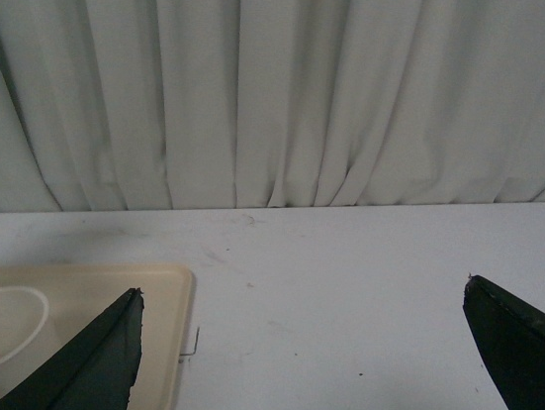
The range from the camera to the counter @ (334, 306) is 0.45 m.
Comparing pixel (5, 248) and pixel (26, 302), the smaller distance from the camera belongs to pixel (26, 302).
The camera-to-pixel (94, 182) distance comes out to 0.56 m.
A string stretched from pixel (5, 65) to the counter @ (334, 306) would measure 0.48 m.
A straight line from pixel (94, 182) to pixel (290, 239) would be 0.29 m long.
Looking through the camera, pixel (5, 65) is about 0.46 m away.
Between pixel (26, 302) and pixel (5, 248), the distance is 0.24 m.
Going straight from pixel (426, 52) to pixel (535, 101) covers 0.17 m.
